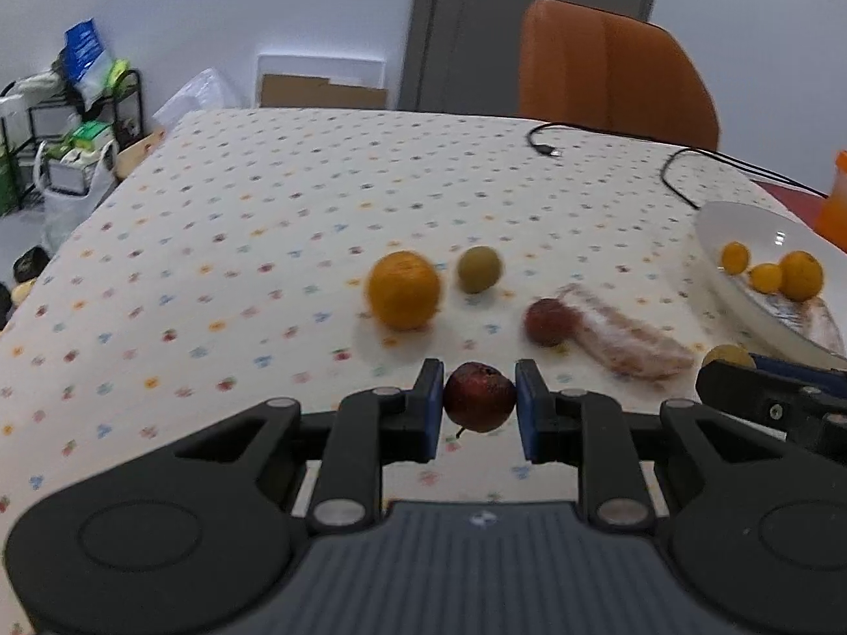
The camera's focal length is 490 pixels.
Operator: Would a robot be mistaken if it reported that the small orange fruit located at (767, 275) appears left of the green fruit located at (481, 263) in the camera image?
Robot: yes
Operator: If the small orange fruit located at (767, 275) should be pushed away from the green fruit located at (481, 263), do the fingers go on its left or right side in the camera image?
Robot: left
